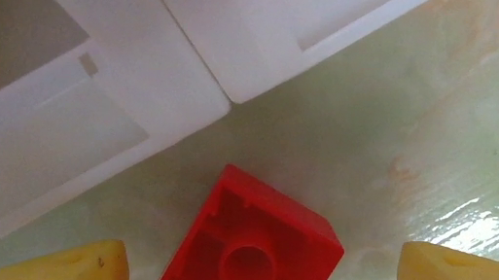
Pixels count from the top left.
1. Would you say the tray seen at column 171, row 69 is left or right of the gripper?
left
2. Work out how far the loose red brick seen at column 239, row 273 is from the camera's viewpoint. I need it in centimetres. Just the number.
8.7
3. Sideways and up-down adjustment to point the claw at the loose red brick seen at column 239, row 273? I need it in centimetres.
left: 0.5 and down: 0.1
